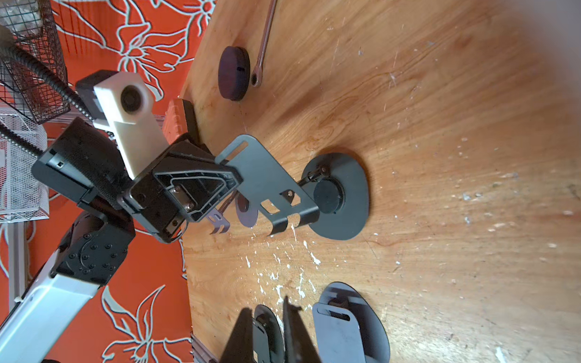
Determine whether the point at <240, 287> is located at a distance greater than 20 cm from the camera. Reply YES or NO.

YES

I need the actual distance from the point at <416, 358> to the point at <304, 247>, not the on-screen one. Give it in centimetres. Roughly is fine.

about 14 cm

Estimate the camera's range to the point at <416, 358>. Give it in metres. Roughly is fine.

about 0.20 m

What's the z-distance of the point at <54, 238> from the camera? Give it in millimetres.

about 623 mm

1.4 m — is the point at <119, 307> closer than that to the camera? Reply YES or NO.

YES

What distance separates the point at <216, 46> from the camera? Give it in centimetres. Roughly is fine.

about 48 cm

